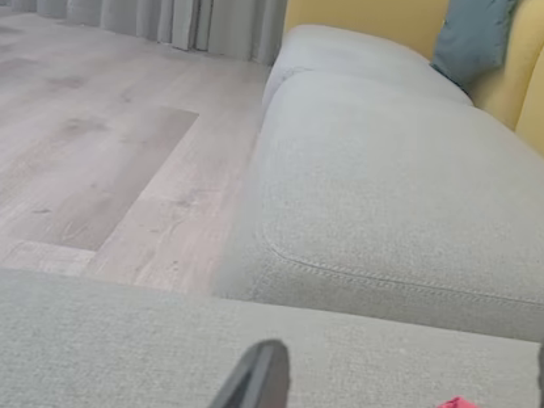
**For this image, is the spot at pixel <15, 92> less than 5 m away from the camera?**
yes

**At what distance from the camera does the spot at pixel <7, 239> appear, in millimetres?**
1300 mm

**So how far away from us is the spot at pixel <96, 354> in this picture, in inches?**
14.3 in

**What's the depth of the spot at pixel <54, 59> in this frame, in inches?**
110.5 in

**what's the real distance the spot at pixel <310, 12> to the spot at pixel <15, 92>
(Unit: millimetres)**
1212 mm

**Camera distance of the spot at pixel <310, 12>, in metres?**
2.849 m

